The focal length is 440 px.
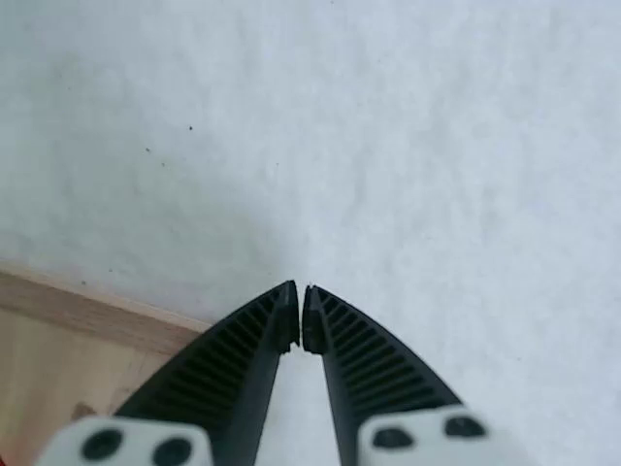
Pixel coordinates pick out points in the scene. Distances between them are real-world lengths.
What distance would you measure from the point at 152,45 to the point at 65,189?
5.1cm

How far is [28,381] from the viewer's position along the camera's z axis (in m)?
0.14

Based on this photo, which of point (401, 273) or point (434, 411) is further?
point (401, 273)

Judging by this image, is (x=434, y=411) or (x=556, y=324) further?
(x=556, y=324)

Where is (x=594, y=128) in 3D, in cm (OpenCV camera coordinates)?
(8.9, -3.4, 14.3)

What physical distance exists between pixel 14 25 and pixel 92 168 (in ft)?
0.15

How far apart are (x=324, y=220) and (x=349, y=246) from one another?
0.038ft

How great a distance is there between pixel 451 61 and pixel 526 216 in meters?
0.06

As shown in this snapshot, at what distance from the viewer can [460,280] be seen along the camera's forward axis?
14.6 cm

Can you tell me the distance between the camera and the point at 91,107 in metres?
0.13

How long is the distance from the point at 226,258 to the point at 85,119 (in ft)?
0.19

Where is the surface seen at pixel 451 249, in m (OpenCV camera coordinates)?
(0.043, 0.005, 0.144)

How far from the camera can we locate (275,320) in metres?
0.11

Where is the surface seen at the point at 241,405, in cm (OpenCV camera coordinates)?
(-1.6, 3.4, 8.6)

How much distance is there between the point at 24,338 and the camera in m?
0.14

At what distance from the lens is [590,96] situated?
0.463ft

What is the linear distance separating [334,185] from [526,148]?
6.3 centimetres

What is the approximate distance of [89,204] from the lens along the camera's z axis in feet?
0.44

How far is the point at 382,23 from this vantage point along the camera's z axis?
134 millimetres

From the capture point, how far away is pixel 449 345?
0.486 feet
